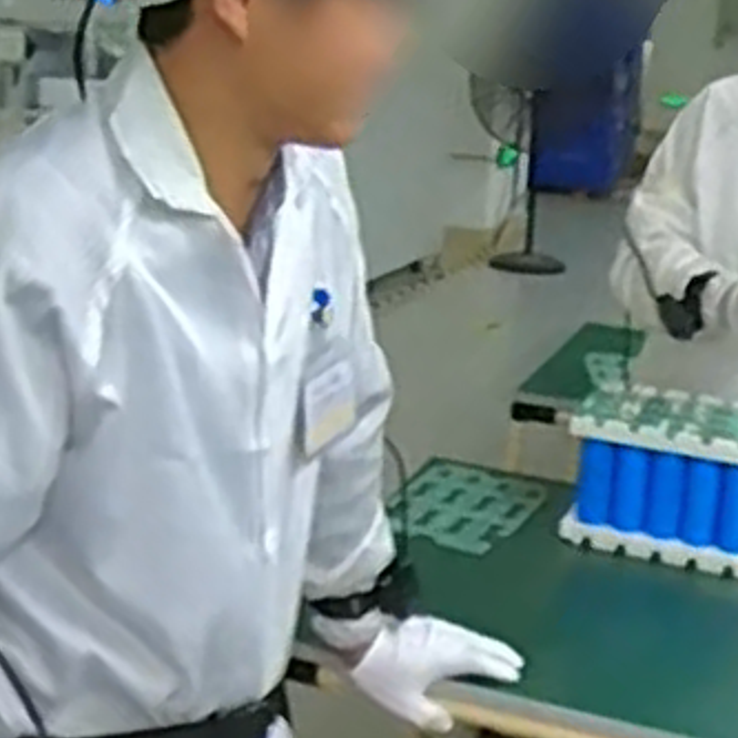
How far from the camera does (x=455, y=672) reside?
135.4 cm

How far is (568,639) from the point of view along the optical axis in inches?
62.88

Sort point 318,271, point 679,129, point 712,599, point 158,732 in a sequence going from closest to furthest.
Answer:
point 158,732 < point 318,271 < point 712,599 < point 679,129

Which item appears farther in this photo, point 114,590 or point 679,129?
point 679,129

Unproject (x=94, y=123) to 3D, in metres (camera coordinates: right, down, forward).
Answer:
(-0.189, -0.169, 0.899)

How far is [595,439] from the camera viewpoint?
169.6cm

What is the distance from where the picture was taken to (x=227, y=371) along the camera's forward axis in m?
0.967

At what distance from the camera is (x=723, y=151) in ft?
6.251

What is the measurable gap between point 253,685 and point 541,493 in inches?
39.01

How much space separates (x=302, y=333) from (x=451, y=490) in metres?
0.867

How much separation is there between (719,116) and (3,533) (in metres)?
1.380

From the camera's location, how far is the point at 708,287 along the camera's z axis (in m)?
1.794

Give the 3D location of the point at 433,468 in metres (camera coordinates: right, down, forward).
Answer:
(0.095, 0.145, 1.955)

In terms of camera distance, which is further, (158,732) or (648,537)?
(648,537)

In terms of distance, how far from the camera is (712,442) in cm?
165.3

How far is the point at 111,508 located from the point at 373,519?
16.22 inches

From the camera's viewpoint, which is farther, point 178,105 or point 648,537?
point 648,537

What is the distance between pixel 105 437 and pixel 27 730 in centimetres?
23.1

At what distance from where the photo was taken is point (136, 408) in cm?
86.3

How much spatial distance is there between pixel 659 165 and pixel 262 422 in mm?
1143

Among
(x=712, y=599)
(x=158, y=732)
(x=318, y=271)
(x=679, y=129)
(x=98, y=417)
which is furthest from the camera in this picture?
(x=679, y=129)

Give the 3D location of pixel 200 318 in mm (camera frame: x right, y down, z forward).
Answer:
(-120, -37, 939)

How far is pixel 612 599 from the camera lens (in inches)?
64.80
